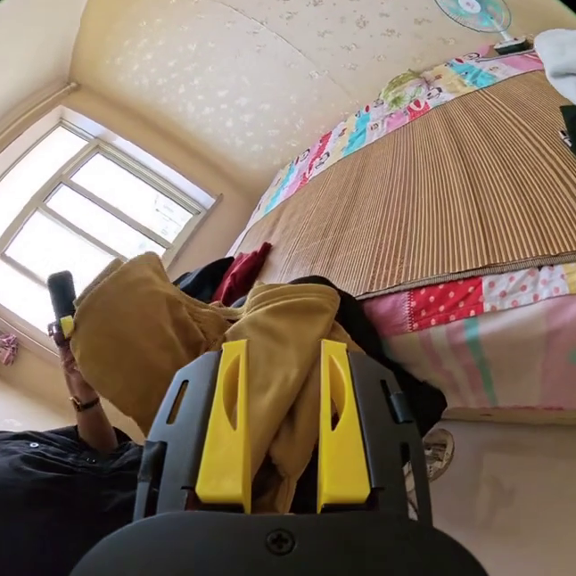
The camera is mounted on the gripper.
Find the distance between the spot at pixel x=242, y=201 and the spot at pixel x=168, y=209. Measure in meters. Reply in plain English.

The real-world distance between the spot at pixel x=242, y=201 and the spot at pixel x=168, y=209 is approximately 0.802 m.

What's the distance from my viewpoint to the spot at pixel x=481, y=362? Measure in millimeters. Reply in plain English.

The spot at pixel x=481, y=362 lies at roughly 332 mm from the camera.

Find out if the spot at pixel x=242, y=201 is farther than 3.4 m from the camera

No

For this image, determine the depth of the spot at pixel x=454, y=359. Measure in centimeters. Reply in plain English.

The camera sees the spot at pixel x=454, y=359 at a depth of 36.1 cm.

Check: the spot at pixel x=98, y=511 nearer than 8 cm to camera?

No

